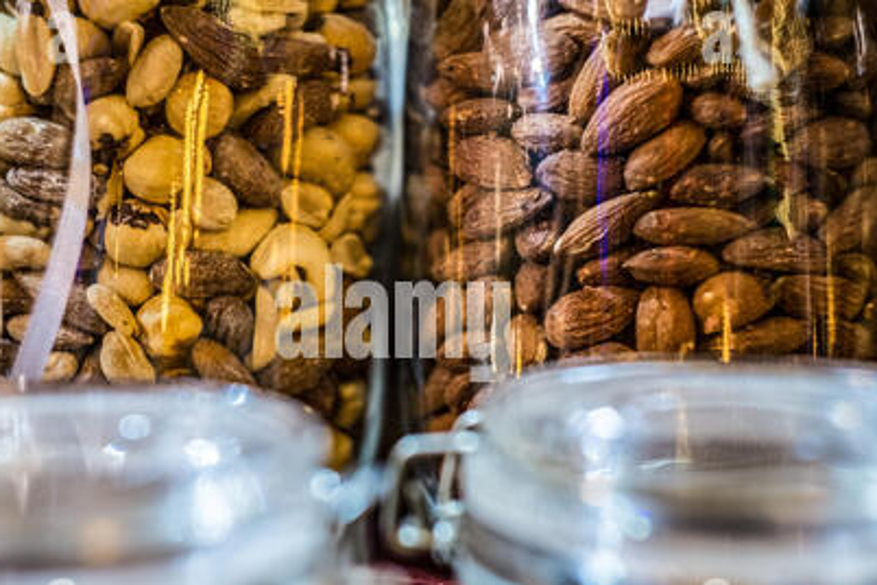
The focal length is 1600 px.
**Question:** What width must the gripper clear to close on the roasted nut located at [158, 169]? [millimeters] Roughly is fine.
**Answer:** 14 mm

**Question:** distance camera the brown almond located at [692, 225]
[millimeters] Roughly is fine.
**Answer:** 312 mm

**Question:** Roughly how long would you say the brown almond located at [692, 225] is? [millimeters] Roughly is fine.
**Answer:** 23 mm

